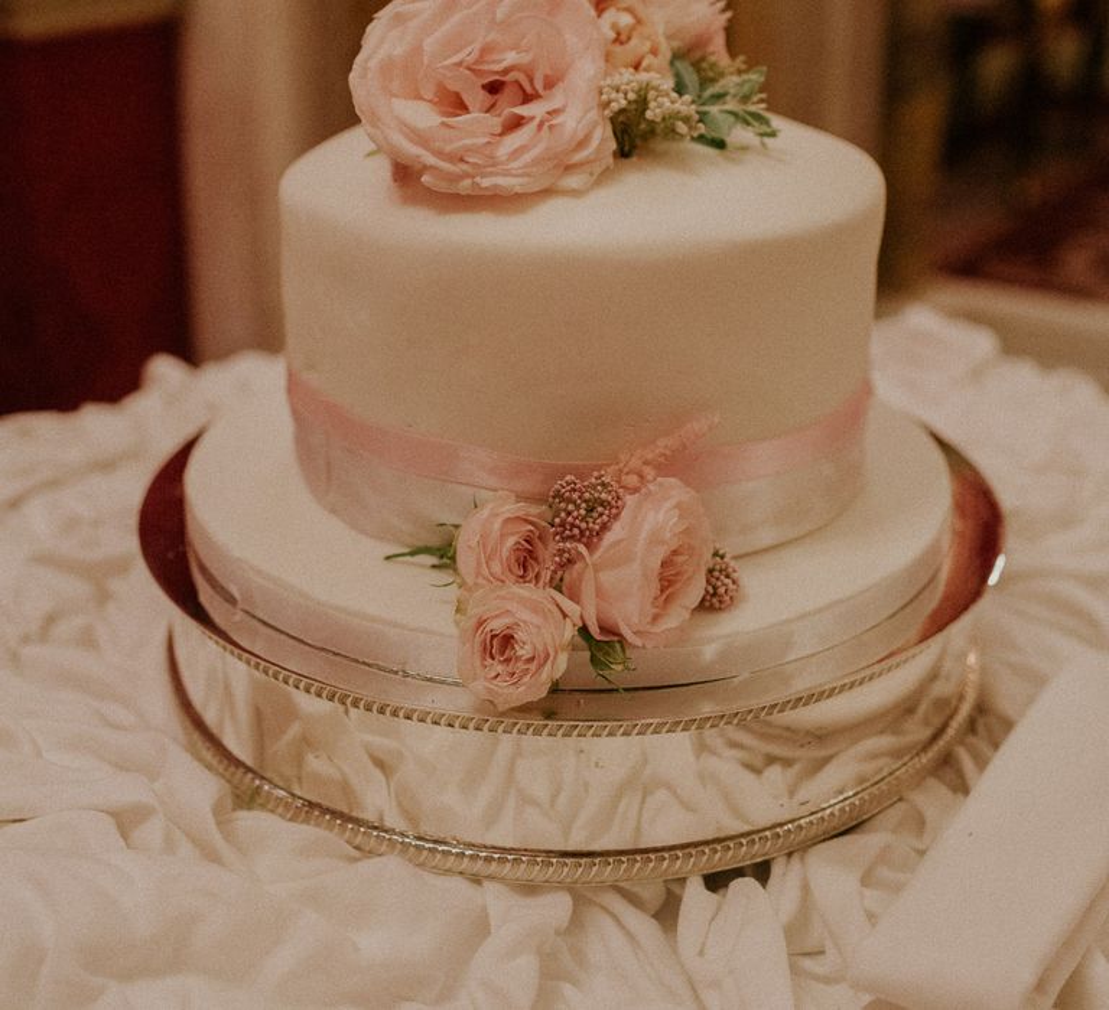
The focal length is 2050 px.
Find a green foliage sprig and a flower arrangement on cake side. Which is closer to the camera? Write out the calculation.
Green foliage sprig: at (724, 98), depth: about 85.1 cm
Flower arrangement on cake side: at (582, 572), depth: about 76.6 cm
Comparison: 76.6 < 85.1
Closer: flower arrangement on cake side
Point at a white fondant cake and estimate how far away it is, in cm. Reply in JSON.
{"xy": [416, 598], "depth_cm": 82.1}
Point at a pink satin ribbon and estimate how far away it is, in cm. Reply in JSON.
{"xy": [548, 471], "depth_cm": 80.5}
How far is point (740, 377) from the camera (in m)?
0.811
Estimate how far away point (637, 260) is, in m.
0.773
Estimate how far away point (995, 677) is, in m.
0.964
